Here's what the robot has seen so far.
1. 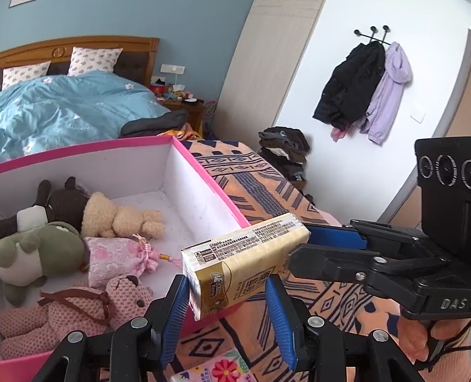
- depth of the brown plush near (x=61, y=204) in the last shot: 21.5 centimeters
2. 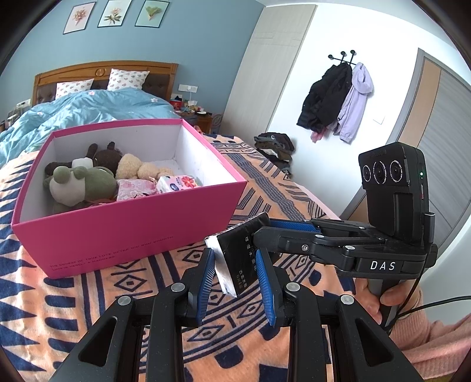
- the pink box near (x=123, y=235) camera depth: 16.7 centimeters
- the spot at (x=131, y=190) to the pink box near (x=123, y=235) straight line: 10.1 centimeters
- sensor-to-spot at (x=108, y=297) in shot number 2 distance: 15.5 centimeters
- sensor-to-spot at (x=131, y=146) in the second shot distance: 31.6 centimeters
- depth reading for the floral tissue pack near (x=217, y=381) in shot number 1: 14.7 centimeters
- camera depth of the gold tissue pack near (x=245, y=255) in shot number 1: 10.8 centimeters
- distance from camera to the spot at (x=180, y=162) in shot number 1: 30.7 centimeters
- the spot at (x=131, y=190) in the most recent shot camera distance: 24.0 centimeters
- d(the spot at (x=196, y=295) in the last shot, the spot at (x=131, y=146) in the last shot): 35.7 centimeters
